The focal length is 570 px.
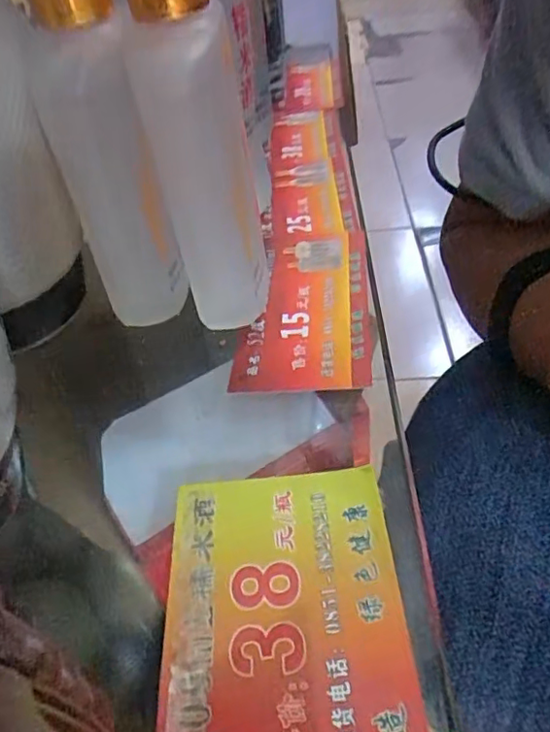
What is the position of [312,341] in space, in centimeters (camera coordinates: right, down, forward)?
(1.4, -0.9, 21.4)

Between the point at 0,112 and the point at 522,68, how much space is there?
0.774 ft

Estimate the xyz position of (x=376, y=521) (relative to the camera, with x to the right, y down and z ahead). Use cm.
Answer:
(2.8, 4.4, 15.9)

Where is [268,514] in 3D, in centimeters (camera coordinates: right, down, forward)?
(-0.2, 4.3, 16.5)

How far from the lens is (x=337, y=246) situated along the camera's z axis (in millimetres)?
259

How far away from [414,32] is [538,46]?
2364 millimetres

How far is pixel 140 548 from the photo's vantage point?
24.4 centimetres

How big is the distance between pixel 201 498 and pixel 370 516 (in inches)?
1.96

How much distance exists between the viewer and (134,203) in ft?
0.638

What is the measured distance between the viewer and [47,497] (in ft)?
0.673

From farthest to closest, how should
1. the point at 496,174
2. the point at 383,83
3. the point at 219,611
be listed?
1. the point at 383,83
2. the point at 496,174
3. the point at 219,611

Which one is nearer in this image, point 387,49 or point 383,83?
point 383,83

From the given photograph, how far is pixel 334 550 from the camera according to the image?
0.508 ft

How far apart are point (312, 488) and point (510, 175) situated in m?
0.227

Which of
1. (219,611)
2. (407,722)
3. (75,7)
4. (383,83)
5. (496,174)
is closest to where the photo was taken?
(407,722)

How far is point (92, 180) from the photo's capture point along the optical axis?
18.4 cm

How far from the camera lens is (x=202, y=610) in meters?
0.147

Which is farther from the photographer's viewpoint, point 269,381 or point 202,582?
point 269,381

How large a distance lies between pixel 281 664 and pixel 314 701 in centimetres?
1.1

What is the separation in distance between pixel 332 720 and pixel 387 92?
204.6cm

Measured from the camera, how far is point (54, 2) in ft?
0.545

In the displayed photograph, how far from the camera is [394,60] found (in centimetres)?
205.8

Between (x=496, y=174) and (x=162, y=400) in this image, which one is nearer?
(x=162, y=400)
